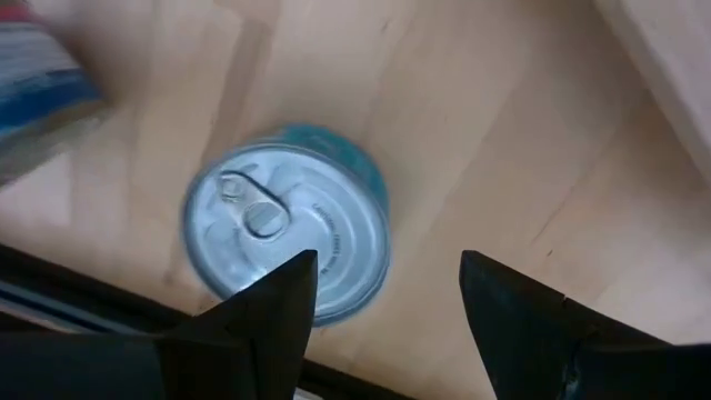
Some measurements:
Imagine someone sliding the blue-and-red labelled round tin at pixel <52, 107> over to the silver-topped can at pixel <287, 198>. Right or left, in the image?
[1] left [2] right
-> 2
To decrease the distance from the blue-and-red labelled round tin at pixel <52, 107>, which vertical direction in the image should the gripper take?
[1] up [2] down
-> 1
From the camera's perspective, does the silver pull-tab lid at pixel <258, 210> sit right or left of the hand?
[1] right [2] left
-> 2
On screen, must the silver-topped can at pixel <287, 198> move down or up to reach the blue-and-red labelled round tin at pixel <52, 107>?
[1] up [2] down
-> 1
